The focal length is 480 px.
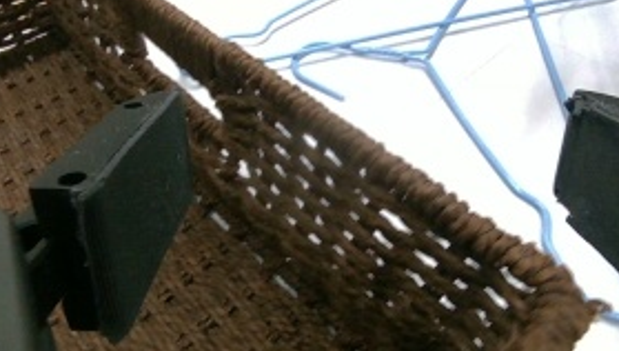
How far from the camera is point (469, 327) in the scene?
141 millimetres

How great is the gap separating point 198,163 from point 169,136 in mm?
165

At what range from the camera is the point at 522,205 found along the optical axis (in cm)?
27.2

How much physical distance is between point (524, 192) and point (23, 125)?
310 millimetres

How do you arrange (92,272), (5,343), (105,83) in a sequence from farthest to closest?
(105,83) → (92,272) → (5,343)

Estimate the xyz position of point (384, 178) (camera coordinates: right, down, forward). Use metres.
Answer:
(0.022, 0.001, 0.139)

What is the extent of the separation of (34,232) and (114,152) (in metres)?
0.02

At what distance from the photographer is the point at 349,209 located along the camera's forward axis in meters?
0.16

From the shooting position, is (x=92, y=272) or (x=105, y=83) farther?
(x=105, y=83)

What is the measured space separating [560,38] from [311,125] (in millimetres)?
316

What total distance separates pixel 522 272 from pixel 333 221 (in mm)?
74

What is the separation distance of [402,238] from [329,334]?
9.3cm

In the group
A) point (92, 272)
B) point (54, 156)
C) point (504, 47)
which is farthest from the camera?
point (504, 47)

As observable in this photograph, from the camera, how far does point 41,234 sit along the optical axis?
7.3cm

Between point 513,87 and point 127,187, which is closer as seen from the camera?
point 127,187

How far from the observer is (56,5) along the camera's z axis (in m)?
0.33

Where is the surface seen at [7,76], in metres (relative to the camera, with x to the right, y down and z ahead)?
(-0.206, -0.068, 0.342)

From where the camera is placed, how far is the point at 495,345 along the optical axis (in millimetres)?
131

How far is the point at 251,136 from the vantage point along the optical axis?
0.20 metres

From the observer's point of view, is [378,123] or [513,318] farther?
[378,123]

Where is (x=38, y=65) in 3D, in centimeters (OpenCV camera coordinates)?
(-19.0, -7.8, 35.0)

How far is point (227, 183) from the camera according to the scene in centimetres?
22.7

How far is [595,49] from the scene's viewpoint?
0.37 m
